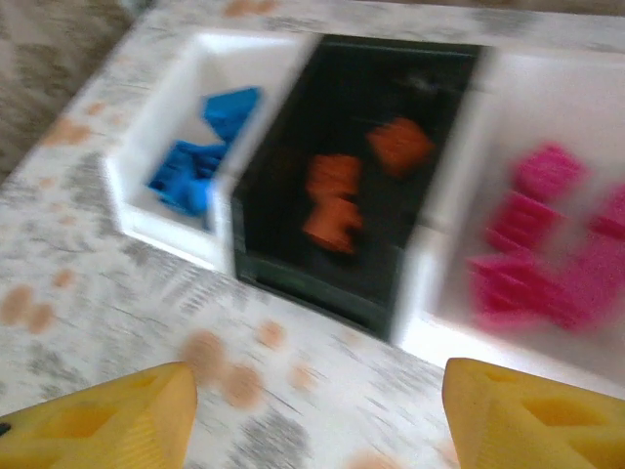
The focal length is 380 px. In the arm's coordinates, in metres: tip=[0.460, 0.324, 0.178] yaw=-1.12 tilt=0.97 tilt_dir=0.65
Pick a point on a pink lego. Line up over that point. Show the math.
Pink lego: at (550, 171)
Spot straight below the gripper: (395, 415)
Offset right in the image ≈ 0.118 m
Offset up in the image ≈ 0.133 m
Image right, in the arm's axes = (cos(yaw), sin(yaw)) = (cos(-1.12), sin(-1.12)) = (0.436, -0.900)
Image up, in the arm's axes = (-sin(yaw), cos(yaw)) = (0.900, 0.436)
Move = offset right × image right + offset up × image up = 0.118 × (0.436, -0.900) + 0.133 × (0.900, 0.436) = (0.171, -0.048) m
Target = tip + move = (0.460, 0.324) + (0.171, -0.048) = (0.631, 0.276) m
Distance to move = √(0.171² + (-0.048)²) = 0.178 m
Lined up already (within 0.02 m)? 0.178 ≥ 0.02, so no
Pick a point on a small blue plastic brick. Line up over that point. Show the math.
Small blue plastic brick: at (227, 112)
Spot straight below the gripper: (395, 415)
Offset right in the image ≈ -0.094 m
Offset up in the image ≈ 0.209 m
Image right, in the arm's axes = (cos(yaw), sin(yaw)) = (cos(-1.12), sin(-1.12)) = (0.436, -0.900)
Image up, in the arm's axes = (-sin(yaw), cos(yaw)) = (0.900, 0.436)
Move = offset right × image right + offset up × image up = -0.094 × (0.436, -0.900) + 0.209 × (0.900, 0.436) = (0.147, 0.176) m
Target = tip + move = (0.460, 0.324) + (0.147, 0.176) = (0.607, 0.500) m
Distance to move = √(0.147² + 0.176²) = 0.229 m
Lined up already (within 0.02 m)? 0.229 ≥ 0.02, so no
